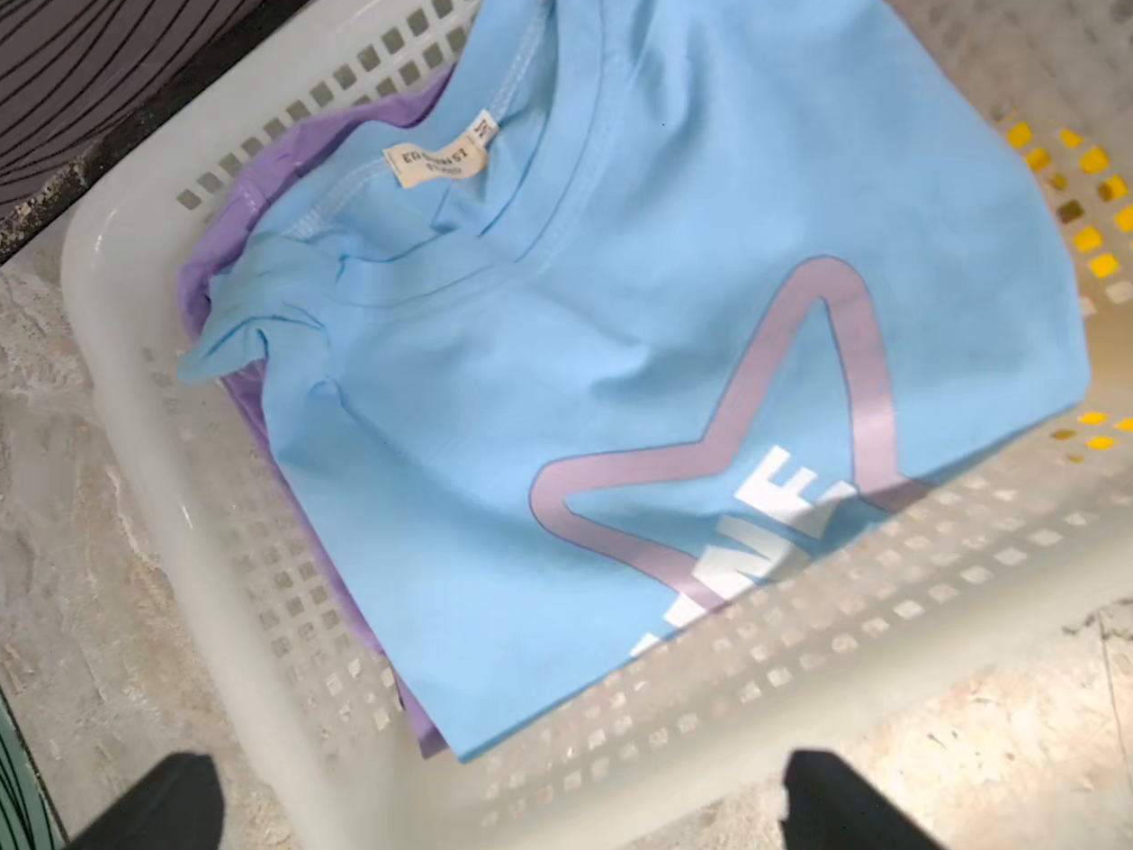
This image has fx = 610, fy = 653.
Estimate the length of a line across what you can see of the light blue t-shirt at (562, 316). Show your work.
Physical span ≈ 24.2 cm
Opposite edges: (303, 506), (925, 53)
Span in the image = sqrt((925 - 303)^2 + (506 - 53)^2) = 769 px
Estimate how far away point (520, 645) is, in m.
0.211
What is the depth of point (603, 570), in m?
0.208
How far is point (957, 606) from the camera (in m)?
0.169
